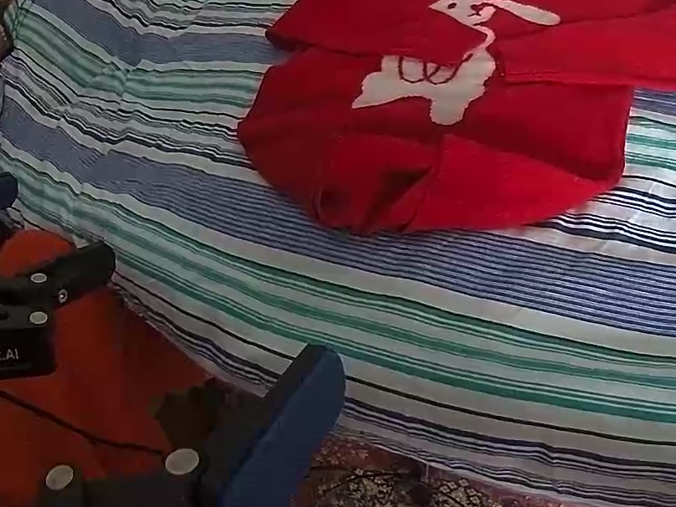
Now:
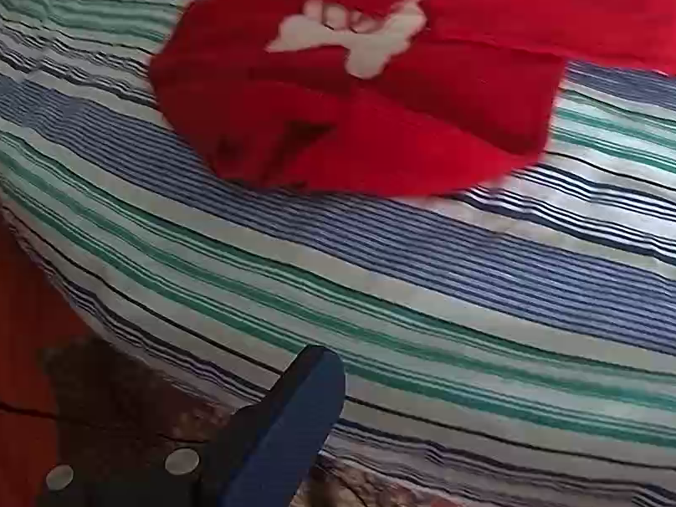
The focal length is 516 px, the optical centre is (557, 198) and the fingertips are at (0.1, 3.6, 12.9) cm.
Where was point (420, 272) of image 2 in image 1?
[520, 294]
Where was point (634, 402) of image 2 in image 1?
out of view
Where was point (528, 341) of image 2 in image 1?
[623, 347]
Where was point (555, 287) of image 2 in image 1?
[643, 296]
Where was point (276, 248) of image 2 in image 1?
[385, 284]
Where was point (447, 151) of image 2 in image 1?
[533, 184]
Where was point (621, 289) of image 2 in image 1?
out of view
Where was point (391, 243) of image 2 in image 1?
[491, 270]
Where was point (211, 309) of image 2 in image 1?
[326, 343]
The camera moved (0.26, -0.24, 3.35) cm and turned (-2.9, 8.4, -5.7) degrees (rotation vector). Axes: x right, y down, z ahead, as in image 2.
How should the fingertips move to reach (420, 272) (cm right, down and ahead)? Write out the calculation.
Match in image 1: (520, 294)
Lens distortion: too large to triangulate
Depth by eye: about 28.6 cm
Right of the camera: about -7.8 cm
Down from the camera: about 4.2 cm
Offset = (right, down, depth) - fingertips = (-7.8, 4.2, 28.6) - (0.1, 3.6, 12.9) = (-7.9, 0.6, 15.7) cm
Would the fingertips close on that exact spot? no
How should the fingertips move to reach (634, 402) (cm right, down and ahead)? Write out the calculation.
Match in image 1: out of view, so can't triangulate
Depth by eye: about 25.9 cm
Right of the camera: about 4.1 cm
Down from the camera: about 10.9 cm
Offset = (right, down, depth) - fingertips = (4.1, 10.9, 25.9) - (0.1, 3.6, 12.9) = (4.0, 7.3, 13.0) cm
Would the fingertips close on that exact spot? no
